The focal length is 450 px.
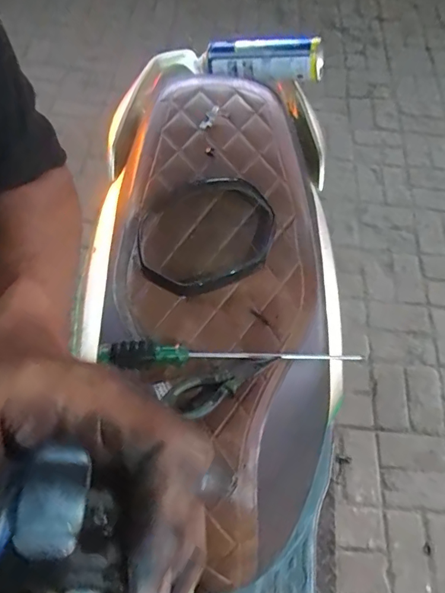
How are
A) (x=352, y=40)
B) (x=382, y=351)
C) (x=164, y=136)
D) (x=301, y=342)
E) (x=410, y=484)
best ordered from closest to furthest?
(x=301, y=342) < (x=164, y=136) < (x=410, y=484) < (x=382, y=351) < (x=352, y=40)

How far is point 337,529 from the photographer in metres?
1.198

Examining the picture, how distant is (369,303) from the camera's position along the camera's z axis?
1541 millimetres

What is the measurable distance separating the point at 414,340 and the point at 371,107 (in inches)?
49.28

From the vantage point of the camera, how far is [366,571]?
114.7cm

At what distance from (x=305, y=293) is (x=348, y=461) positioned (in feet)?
2.806

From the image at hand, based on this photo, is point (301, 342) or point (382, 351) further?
point (382, 351)

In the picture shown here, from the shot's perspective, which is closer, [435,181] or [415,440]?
[415,440]

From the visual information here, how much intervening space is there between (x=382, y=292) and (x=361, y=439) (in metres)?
0.507

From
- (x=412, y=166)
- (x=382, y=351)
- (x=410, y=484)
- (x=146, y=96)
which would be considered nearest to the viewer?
(x=146, y=96)

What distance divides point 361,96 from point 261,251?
1905 millimetres

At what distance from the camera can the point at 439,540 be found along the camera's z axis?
1.201m

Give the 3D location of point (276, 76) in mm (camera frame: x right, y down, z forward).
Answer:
(88, -361, 745)

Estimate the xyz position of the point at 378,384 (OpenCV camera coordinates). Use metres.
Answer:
(0.489, 0.276, 1.421)

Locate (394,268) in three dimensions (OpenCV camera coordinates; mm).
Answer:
(624, -102, 1645)

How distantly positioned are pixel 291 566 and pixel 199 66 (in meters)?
0.929

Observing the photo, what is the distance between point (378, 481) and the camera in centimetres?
128.1

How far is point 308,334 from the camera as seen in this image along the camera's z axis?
2.026 ft

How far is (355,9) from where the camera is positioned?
83.81 inches

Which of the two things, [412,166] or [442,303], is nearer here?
[442,303]

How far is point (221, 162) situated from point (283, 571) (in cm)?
73.7

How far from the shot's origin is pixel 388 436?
53.07 inches

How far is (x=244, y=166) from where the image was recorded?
2.167 ft
